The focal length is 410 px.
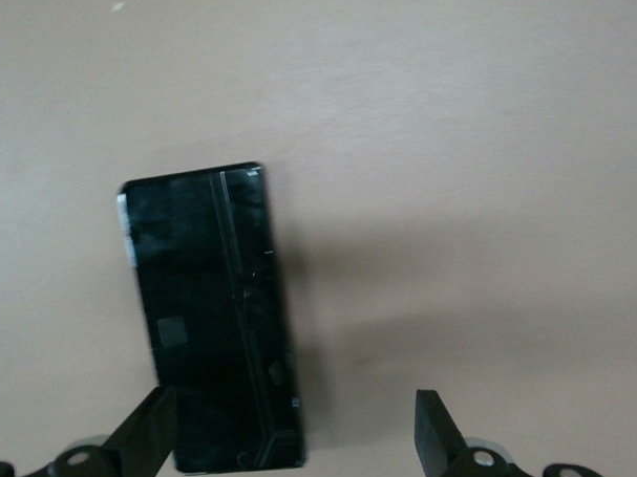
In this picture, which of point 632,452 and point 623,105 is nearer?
point 623,105

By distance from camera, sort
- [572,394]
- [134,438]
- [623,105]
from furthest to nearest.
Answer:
[572,394] → [623,105] → [134,438]

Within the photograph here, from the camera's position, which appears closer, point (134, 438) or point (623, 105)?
point (134, 438)

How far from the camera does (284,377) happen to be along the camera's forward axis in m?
0.201

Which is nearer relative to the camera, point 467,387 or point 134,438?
point 134,438

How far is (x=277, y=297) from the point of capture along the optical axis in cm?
19.6

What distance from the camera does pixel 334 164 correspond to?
0.197 metres

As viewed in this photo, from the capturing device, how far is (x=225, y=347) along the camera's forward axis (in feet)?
0.662

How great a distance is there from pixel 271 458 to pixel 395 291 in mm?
107

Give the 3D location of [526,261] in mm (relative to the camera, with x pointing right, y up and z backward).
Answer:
(102, -11, -197)

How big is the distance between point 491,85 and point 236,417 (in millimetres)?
204

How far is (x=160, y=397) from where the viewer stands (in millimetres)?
138

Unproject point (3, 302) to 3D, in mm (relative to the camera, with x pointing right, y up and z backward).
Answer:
(-168, -34, -217)

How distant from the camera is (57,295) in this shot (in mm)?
215

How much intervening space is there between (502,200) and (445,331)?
0.070m

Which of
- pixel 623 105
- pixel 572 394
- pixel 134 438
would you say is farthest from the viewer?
pixel 572 394

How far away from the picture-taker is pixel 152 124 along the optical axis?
0.199 meters

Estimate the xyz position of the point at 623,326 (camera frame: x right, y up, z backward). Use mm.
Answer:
(152, -44, -199)

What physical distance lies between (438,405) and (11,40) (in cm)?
24.8

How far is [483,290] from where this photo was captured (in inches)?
7.88

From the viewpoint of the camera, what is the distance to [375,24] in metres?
0.186

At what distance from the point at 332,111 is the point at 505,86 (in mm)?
81

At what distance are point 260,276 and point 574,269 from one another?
15.3 centimetres
